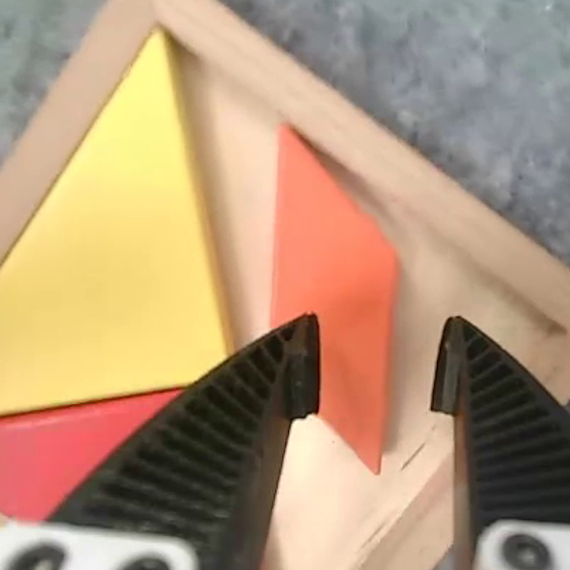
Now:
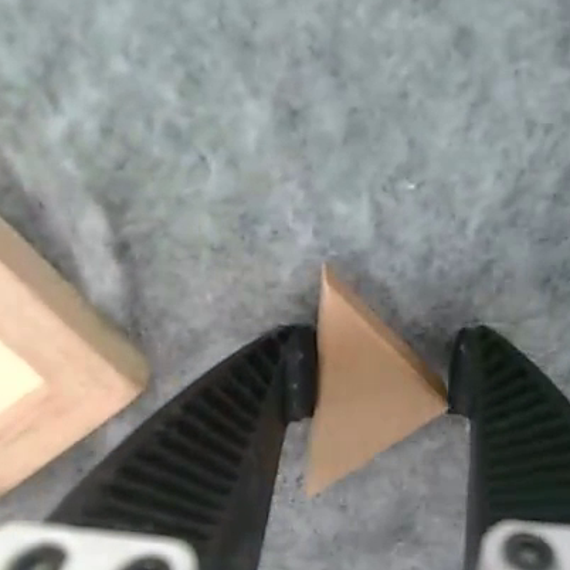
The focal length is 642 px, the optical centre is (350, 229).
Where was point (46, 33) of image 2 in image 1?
[568, 152]
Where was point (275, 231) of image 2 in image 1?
out of view
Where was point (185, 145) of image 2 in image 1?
out of view
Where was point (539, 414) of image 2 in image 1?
on the gripper
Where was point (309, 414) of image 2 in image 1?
on the gripper
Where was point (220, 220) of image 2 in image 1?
out of view
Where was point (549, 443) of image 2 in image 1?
on the gripper
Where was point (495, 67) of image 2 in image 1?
out of view
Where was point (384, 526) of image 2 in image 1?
out of view
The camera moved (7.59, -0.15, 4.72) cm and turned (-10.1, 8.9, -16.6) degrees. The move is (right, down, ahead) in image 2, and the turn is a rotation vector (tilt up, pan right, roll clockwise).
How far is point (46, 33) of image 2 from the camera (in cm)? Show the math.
In image 1: (568, 152)
Lens distortion: small
With the camera's turn undone = (568, 152) rotated by (10.1, -8.9, 16.6) degrees = (496, 92)
Shift in x = 496 - 46 = 450 px
Pixels from centre = 496 - 350 = 146 px
Depth = (focal length · move right - pixels from centre · move ahead) / shift = (642 · 7.59 - 146 · 4.72) / 450 = (4872.78 - 689.12) / 450 = 4183.66 / 450 = 9.3 cm
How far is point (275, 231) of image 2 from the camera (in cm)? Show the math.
In image 1: out of view, so can't triangulate
Depth by eye ≈ 10.8 cm
